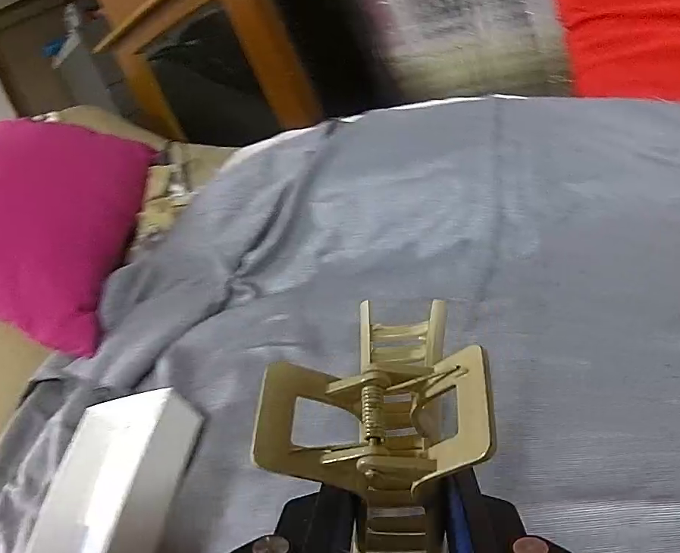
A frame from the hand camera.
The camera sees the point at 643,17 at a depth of 514 mm.
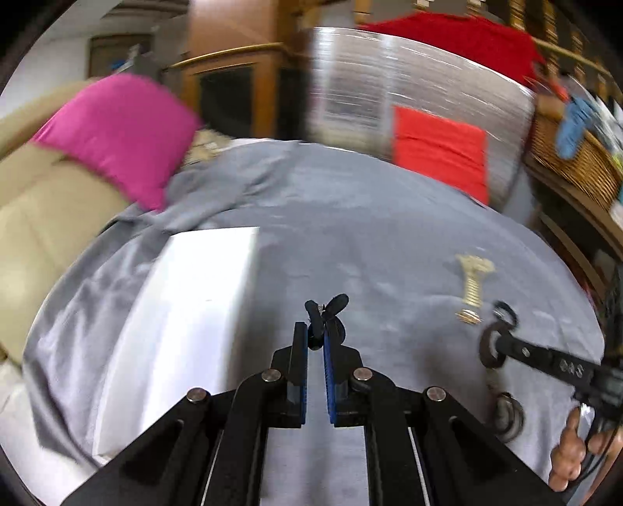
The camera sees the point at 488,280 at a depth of 358 mm.
